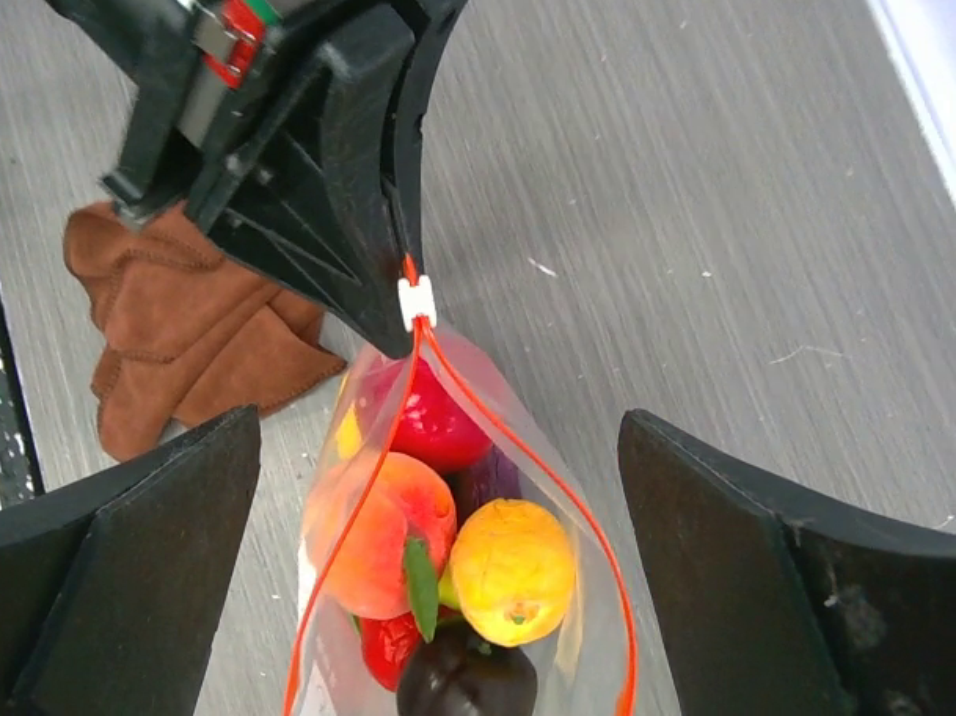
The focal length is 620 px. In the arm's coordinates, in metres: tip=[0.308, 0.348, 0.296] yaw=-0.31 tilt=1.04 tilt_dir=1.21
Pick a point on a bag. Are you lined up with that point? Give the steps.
Bag: at (451, 534)
Where the gripper would land if lowered straight down: (412, 435)
Offset right in the picture ≈ 0.018 m
Offset up in the picture ≈ -0.046 m
Picture right, in the arm's axes = (cos(yaw), sin(yaw)) = (cos(-0.31), sin(-0.31)) = (0.952, -0.305)
Picture up, in the arm's axes = (-sin(yaw), cos(yaw)) = (0.305, 0.952)
Move = offset right × picture right + offset up × picture up = 0.018 × (0.952, -0.305) + (-0.046) × (0.305, 0.952) = (0.003, -0.049) m
Target = tip + move = (0.308, 0.348) + (0.003, -0.049) = (0.311, 0.299) m
Distance to move = √(0.003² + (-0.049)²) = 0.049 m
Lined up (within 0.02 m)? 0.049 ≥ 0.02, so no
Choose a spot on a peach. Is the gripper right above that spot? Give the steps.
Peach: at (410, 503)
Where the gripper would land if lowered straight down: (412, 435)
Offset right in the picture ≈ -0.001 m
Offset up in the picture ≈ -0.031 m
Picture right, in the arm's axes = (cos(yaw), sin(yaw)) = (cos(-0.31), sin(-0.31)) = (0.952, -0.305)
Picture up, in the arm's axes = (-sin(yaw), cos(yaw)) = (0.305, 0.952)
Move = offset right × picture right + offset up × picture up = -0.001 × (0.952, -0.305) + (-0.031) × (0.305, 0.952) = (-0.010, -0.029) m
Target = tip + move = (0.308, 0.348) + (-0.010, -0.029) = (0.298, 0.319) m
Distance to move = √((-0.010)² + (-0.029)²) = 0.031 m
Lined up (within 0.02 m)? 0.031 ≥ 0.02, so no
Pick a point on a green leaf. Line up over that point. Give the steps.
Green leaf: at (419, 573)
Where the gripper would land if lowered straight down: (412, 435)
Offset right in the picture ≈ 0.003 m
Offset up in the picture ≈ -0.060 m
Picture right, in the arm's axes = (cos(yaw), sin(yaw)) = (cos(-0.31), sin(-0.31)) = (0.952, -0.305)
Picture up, in the arm's axes = (-sin(yaw), cos(yaw)) = (0.305, 0.952)
Move = offset right × picture right + offset up × picture up = 0.003 × (0.952, -0.305) + (-0.060) × (0.305, 0.952) = (-0.015, -0.058) m
Target = tip + move = (0.308, 0.348) + (-0.015, -0.058) = (0.293, 0.290) m
Distance to move = √((-0.015)² + (-0.058)²) = 0.060 m
Lined up before the move (within 0.02 m)? 0.060 ≥ 0.02, so no
